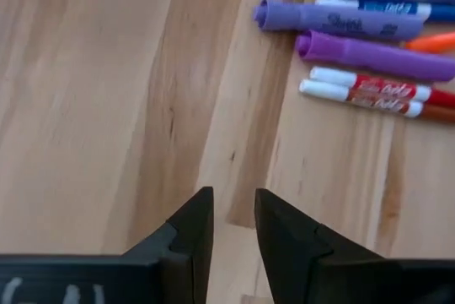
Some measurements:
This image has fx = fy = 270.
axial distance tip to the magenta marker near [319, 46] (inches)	3.8
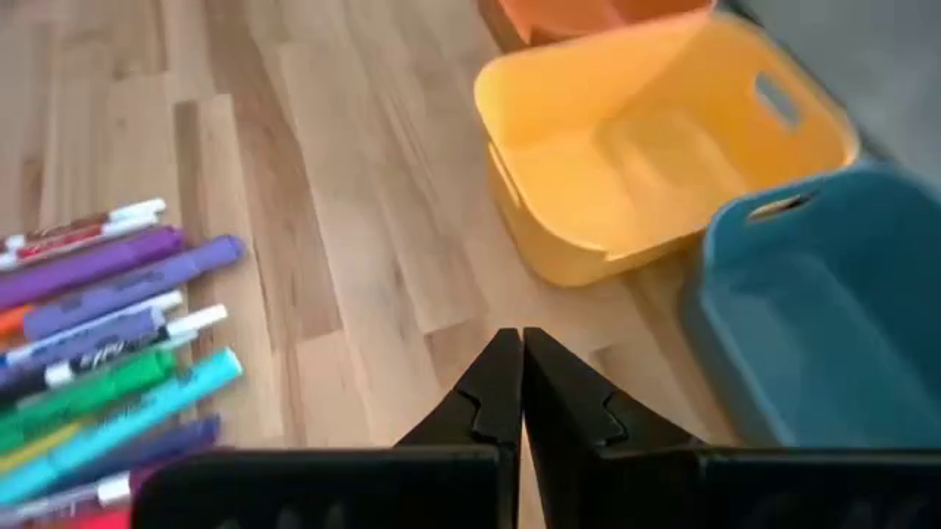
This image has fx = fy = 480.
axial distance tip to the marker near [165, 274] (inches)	6.8
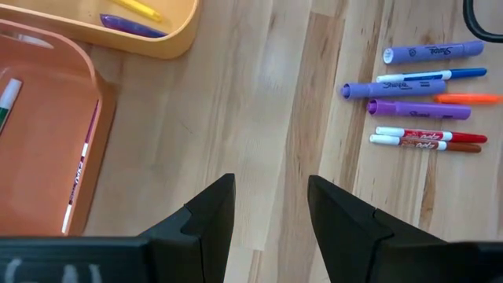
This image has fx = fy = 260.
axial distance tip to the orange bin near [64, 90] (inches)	6.4
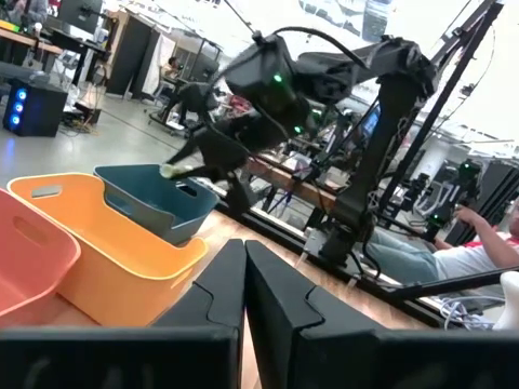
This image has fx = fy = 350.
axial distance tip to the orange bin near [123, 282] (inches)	6.5
